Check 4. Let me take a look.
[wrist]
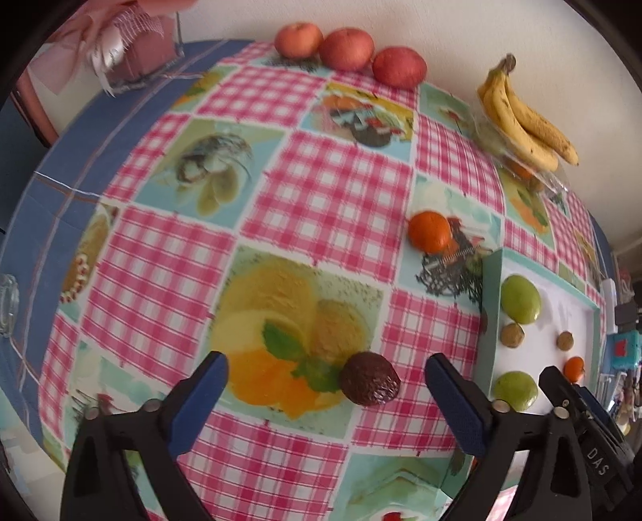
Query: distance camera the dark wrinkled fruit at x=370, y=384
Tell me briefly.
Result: Roughly 0.139 m from the viewpoint.
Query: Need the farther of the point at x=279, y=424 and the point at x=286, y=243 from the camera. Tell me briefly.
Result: The point at x=286, y=243 is more distant.
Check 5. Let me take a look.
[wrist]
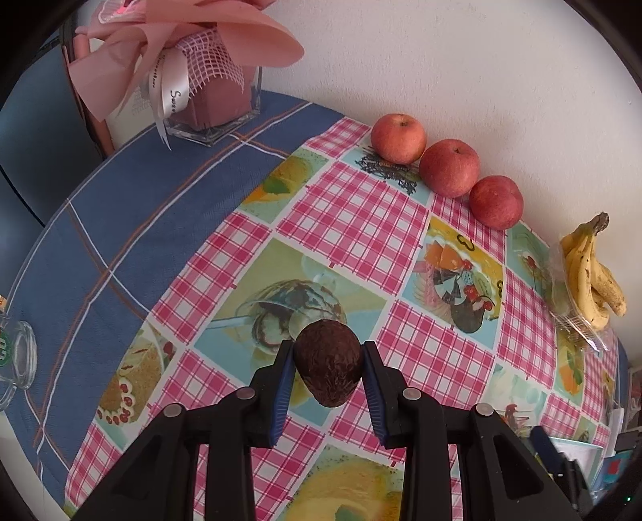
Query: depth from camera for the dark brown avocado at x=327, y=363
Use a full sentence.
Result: The camera is 0.102 m from the dark brown avocado at x=327, y=363.
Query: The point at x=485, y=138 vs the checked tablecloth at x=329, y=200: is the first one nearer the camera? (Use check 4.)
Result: no
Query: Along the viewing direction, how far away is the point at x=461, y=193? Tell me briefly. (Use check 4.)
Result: The depth is 0.218 m.
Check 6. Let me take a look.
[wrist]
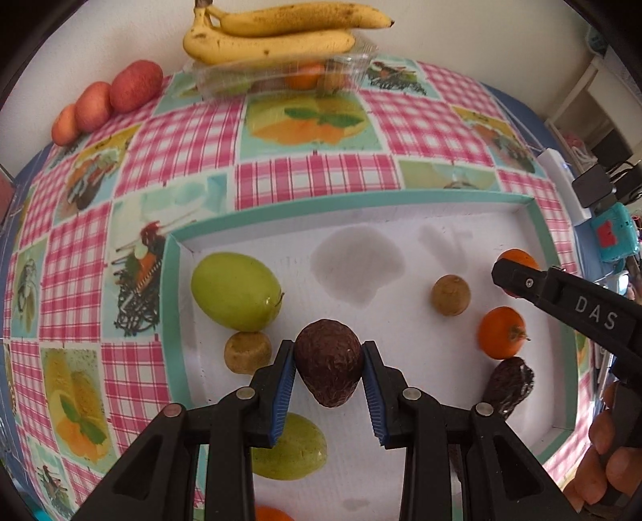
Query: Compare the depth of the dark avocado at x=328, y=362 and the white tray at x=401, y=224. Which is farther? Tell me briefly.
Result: Looks like the white tray.
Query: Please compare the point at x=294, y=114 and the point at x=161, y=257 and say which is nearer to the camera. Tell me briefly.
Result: I'd say the point at x=161, y=257.
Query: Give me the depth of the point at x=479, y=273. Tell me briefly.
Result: It's about 0.162 m away.
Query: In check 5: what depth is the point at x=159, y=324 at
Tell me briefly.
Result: Looks like 0.167 m.
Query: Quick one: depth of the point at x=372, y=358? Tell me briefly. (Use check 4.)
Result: Around 0.144 m.
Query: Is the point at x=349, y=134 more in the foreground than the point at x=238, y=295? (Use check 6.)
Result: no
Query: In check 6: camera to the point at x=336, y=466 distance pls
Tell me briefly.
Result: Depth: 0.121 m.
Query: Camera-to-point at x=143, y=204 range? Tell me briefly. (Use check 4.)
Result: Depth: 0.169 m.
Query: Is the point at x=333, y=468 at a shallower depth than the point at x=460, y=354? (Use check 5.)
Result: yes
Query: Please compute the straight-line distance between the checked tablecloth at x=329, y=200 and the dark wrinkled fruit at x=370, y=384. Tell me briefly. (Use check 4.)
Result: About 0.143 m, straight-line.
